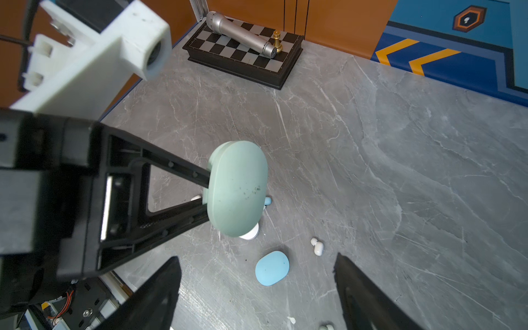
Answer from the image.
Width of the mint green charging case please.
3.8 cm
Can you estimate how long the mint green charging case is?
6.2 cm
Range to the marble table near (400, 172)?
37.1 cm
